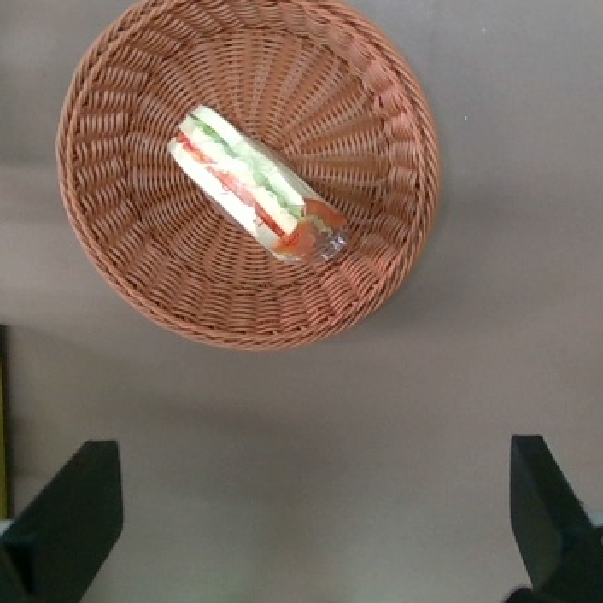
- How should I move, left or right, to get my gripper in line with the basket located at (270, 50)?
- The lateral correction needed for the basket is to the left.
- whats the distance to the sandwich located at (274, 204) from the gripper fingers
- The Euclidean distance from the gripper fingertips to the sandwich located at (274, 204) is 0.30 m.
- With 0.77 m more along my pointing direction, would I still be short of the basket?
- nope
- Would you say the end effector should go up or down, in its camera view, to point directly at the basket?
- For pointing at the basket, the required shift in the wrist image is up.
